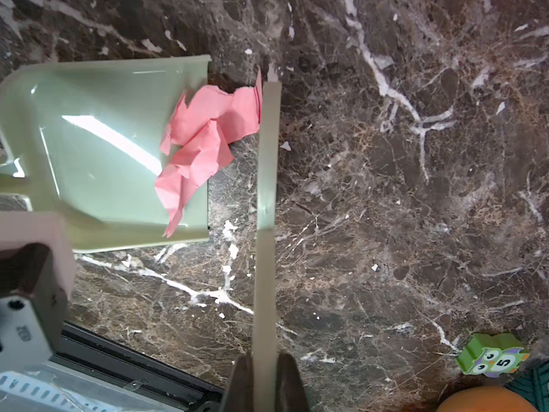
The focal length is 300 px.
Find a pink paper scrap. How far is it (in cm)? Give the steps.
Pixel: (218, 119)
Edge pixels: (170, 119), (226, 165)
Size in pixels = √((226 - 170)² + (165 - 119)²) = 72 px
Physical size ≈ 4.8 cm
Distance from the camera = focal length × physical size / size in pixels = 300 × 4.8 / 72 = 20.0 cm
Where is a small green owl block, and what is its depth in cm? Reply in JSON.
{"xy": [492, 354], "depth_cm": 34.4}
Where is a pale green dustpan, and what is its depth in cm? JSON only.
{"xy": [80, 117], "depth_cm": 19.8}
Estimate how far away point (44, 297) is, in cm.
9.8
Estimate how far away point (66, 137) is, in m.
0.201
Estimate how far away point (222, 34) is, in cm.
18.6
